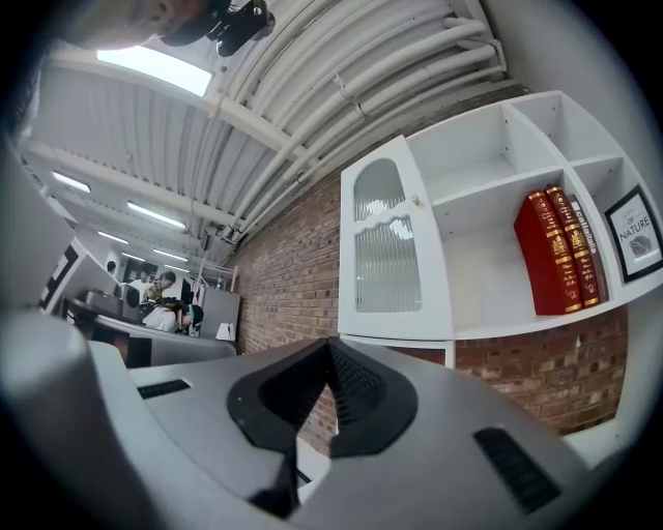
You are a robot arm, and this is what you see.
<question>If I'm looking through this camera, how far away is the point at (212, 312)? (Unit: centimeters) No need to be exact.</question>
<answer>171 cm</answer>
<question>Given the point at (375, 153) and the point at (335, 186), return the one closer to the camera.</question>
<answer>the point at (375, 153)</answer>
<question>Please verify whether the lens is less than 80 cm from the point at (371, 183). True or false?</question>
<answer>true</answer>
